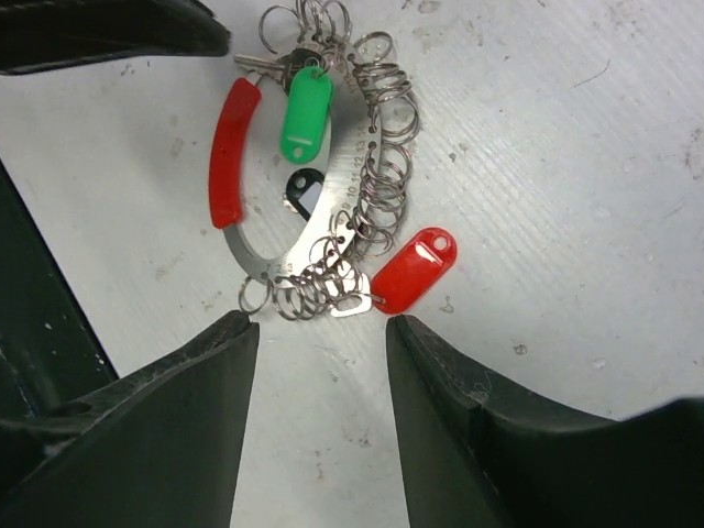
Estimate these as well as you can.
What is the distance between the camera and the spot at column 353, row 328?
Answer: About 0.239 meters from the camera.
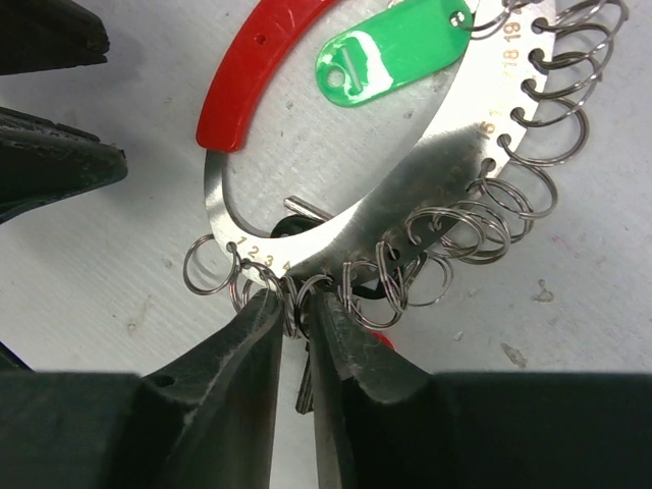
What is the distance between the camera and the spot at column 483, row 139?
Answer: About 0.137 meters from the camera.
